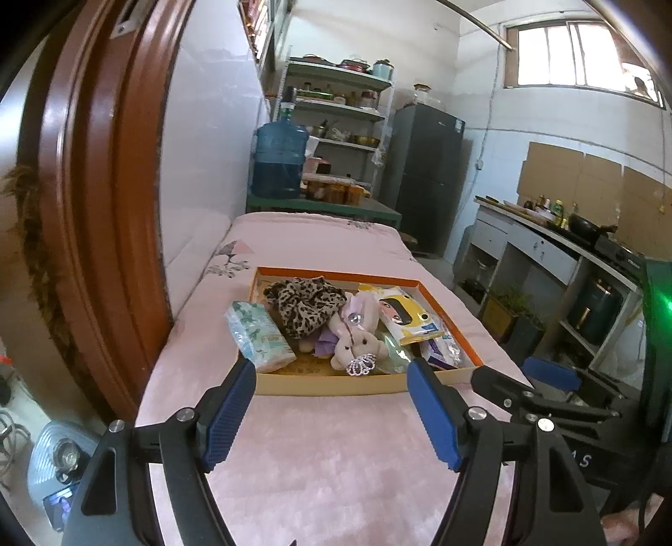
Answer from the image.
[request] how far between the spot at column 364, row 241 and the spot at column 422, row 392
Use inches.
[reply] About 26.6 in.
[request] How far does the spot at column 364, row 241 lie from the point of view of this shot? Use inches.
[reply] About 29.1 in.
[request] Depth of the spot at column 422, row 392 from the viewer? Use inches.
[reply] About 3.7 in.
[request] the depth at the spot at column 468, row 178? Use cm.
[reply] About 212.7 cm.
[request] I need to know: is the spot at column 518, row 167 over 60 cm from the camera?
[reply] Yep.
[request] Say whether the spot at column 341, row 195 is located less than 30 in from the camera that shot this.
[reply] Nope.
